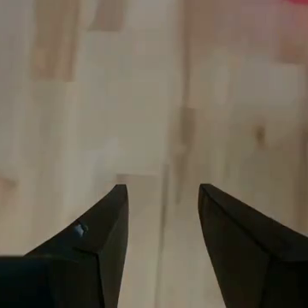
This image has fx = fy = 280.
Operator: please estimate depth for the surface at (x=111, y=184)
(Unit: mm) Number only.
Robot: 249
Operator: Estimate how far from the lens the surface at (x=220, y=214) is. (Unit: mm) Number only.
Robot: 89
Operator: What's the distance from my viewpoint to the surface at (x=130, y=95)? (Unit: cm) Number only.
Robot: 25.1
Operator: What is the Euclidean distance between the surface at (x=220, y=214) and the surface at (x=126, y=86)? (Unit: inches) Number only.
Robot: 7.3
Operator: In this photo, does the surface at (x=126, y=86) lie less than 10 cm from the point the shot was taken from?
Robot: No
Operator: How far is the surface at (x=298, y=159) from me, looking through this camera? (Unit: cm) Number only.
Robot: 25.5
